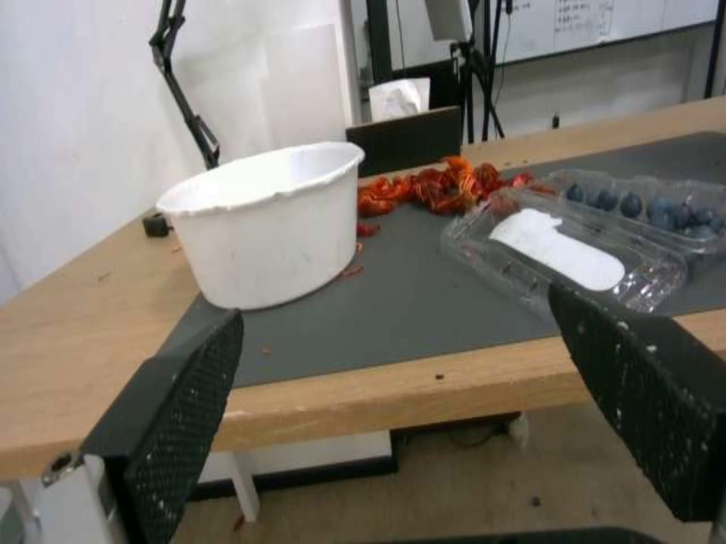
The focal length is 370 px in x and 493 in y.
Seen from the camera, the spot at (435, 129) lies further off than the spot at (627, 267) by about 46.1 cm.
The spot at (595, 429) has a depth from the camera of 114.7 cm.
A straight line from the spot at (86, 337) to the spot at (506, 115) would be 282.9 cm long.
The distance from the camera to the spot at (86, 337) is 38.9 cm.
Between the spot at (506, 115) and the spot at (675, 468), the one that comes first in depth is the spot at (675, 468).
